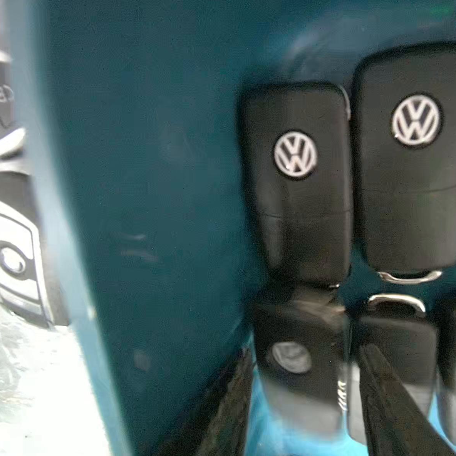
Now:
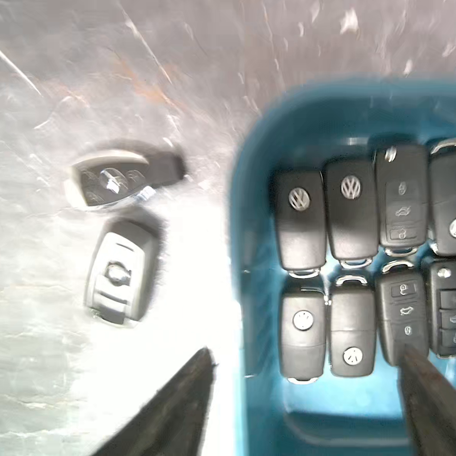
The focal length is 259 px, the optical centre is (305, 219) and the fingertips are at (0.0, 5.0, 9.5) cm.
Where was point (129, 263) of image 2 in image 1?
[23, 245]
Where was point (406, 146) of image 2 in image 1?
out of view
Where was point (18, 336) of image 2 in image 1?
out of view
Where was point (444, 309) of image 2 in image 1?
out of view
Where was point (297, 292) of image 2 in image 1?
[281, 305]
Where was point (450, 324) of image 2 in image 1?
out of view
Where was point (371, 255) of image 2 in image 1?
[444, 264]
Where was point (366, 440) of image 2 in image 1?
out of view
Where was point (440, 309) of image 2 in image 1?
out of view
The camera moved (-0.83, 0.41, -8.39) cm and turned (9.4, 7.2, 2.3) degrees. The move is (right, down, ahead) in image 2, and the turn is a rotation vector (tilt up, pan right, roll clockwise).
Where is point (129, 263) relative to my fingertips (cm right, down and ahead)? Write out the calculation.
Same point in image 1: (23, 245)
Lens distortion: small
Corrected for the turn = (23, 245) rotated by (-9.4, -7.2, -2.3) degrees = (-71, 312)
Parallax in x = -71 - 129 = -200 px
Pixels from centre = -71 - 305 = -376 px
Depth = (focal length · move right - pixels from centre · move ahead) / parallax = (259 · (-0.83) - (-376) · (-8.39)) / (-200) = (-214.97 - 3154.64) / (-200) = -3369.61 / (-200) = 16.8 cm
Right of the camera ≈ -11.4 cm
Down from the camera ≈ 2.7 cm
Offset = (right, down, depth) - fingertips = (-11.4, 2.7, 16.8) - (0.0, 5.0, 9.5) = (-11.4, -2.3, 7.3) cm
Between the fingers? no
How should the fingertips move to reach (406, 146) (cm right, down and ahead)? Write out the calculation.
Same point in image 1: out of view, so can't triangulate
Estimated depth ≈ 15.7 cm
Right of the camera ≈ 6.2 cm
Down from the camera ≈ -4.1 cm
Offset = (right, down, depth) - fingertips = (6.2, -4.1, 15.7) - (0.0, 5.0, 9.5) = (6.2, -9.1, 6.2) cm
Between the fingers? no
